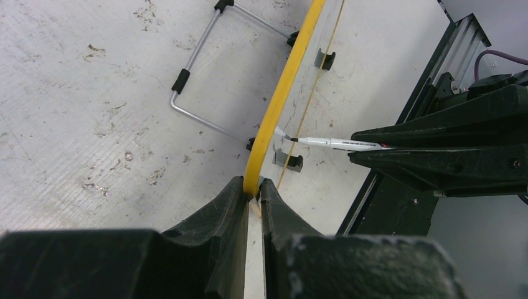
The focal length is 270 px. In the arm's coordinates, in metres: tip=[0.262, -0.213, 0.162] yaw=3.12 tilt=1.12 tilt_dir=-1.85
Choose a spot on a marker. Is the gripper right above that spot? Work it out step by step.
Marker: at (342, 144)
Going straight down, the gripper lands at: (190, 190)
Error right in the picture: about 0.106 m
Error up in the picture: about 0.039 m
Picture right, in the arm's axes = (cos(yaw), sin(yaw)) = (cos(3.12), sin(3.12)) = (-1.000, 0.022)
Picture up, in the arm's axes = (-sin(yaw), cos(yaw)) = (-0.022, -1.000)
Move = error right * picture right + error up * picture up = 0.106 * (-1.000, 0.022) + 0.039 * (-0.022, -1.000) = (-0.107, -0.037) m
Target = tip + move = (0.262, -0.213) + (-0.107, -0.037) = (0.155, -0.250) m
Distance to move = sqrt((-0.107)^2 + (-0.037)^2) = 0.113 m
Lined up (within 0.02 m)? 0.113 >= 0.02, so no
